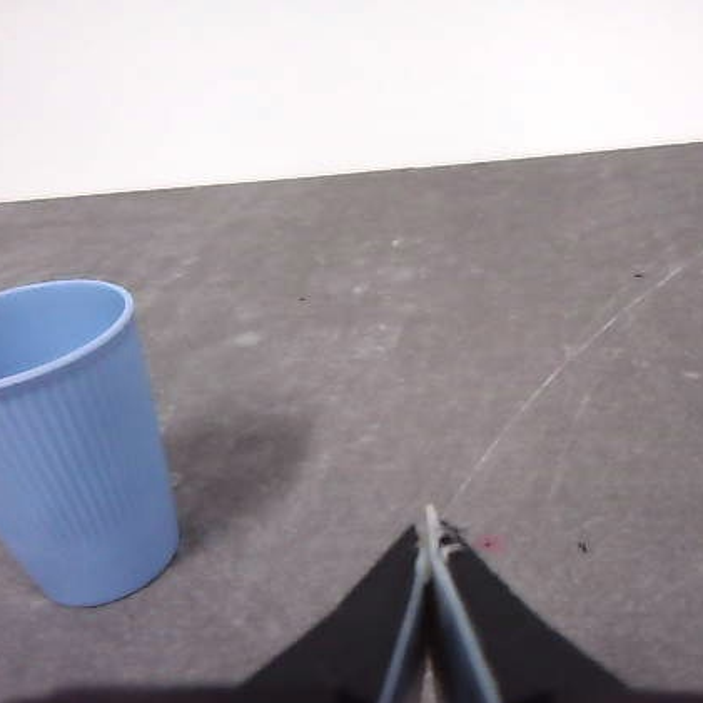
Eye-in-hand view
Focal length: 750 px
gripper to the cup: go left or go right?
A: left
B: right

A: left

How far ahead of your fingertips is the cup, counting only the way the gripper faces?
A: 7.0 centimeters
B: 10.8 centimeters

B: 10.8 centimeters

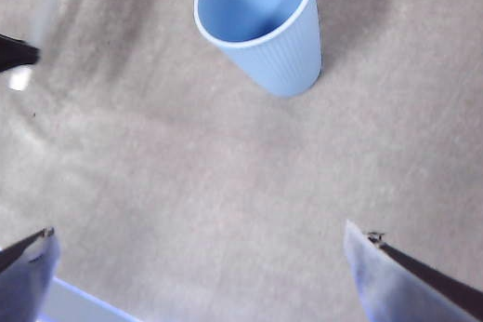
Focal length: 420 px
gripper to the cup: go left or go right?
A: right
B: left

A: right

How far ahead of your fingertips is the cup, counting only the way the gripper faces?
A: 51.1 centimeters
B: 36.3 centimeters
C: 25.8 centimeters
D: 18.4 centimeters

C: 25.8 centimeters

